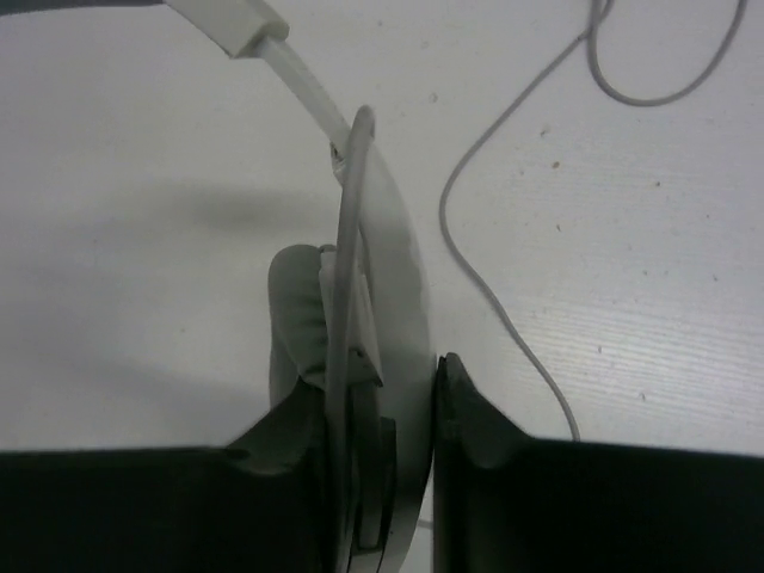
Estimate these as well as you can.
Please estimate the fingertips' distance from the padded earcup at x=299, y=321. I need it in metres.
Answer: 0.040 metres
